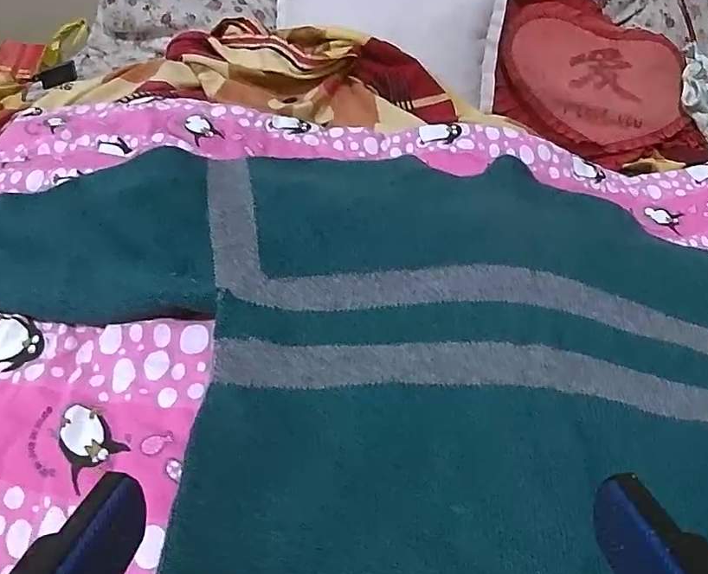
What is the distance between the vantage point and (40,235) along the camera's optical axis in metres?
0.363

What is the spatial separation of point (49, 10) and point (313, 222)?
1353 millimetres

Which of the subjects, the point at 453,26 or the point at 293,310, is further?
the point at 453,26

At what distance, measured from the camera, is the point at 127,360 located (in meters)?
0.308

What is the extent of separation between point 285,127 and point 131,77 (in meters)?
0.298

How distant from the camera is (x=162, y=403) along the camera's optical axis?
0.943 ft

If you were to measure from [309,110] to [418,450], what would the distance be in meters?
0.576

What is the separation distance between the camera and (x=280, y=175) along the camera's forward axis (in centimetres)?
40.1

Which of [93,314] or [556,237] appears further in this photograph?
[556,237]

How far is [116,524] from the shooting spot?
0.304 ft

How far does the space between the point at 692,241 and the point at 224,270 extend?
50.8cm

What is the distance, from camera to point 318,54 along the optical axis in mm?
726

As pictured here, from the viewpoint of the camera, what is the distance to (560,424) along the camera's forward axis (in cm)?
29.1

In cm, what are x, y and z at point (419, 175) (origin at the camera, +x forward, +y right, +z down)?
(42.7, 5.3, -9.1)

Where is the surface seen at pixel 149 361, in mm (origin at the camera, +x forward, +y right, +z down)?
(308, -126, 45)

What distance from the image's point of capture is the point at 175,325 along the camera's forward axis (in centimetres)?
32.7

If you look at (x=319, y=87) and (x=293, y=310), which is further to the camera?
(x=319, y=87)

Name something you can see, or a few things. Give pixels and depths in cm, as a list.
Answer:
- white pillow [393,9]: 80.0 cm
- red heart cushion [601,78]: 77.5 cm
- teal sweater [462,484]: 26.3 cm
